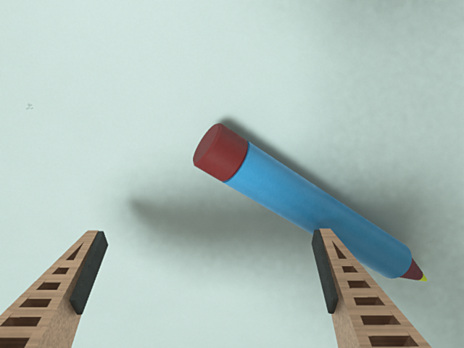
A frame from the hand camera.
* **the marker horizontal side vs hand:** right
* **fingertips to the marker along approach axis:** 0.3 inches
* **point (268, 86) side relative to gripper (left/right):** right
